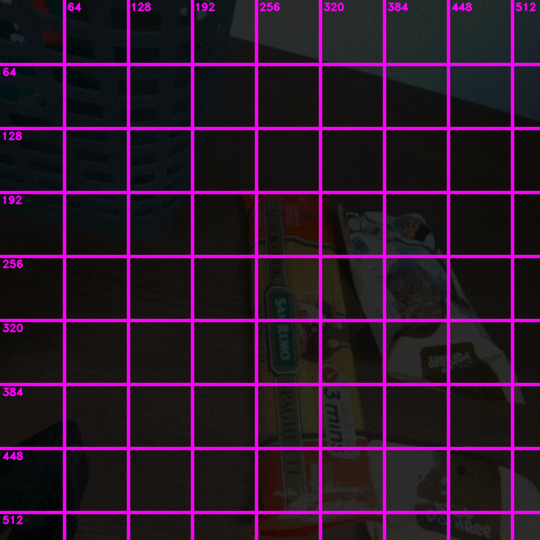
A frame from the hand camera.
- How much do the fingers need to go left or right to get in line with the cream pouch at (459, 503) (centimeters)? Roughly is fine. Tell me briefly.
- 10 centimetres to the right, approximately.
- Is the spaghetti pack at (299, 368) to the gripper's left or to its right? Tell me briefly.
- I'm going with left.
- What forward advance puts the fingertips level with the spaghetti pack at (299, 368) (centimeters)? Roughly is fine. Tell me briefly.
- That'd be 25 centimetres.
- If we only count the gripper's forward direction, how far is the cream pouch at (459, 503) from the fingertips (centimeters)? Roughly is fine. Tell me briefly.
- Around 20 centimetres to go.
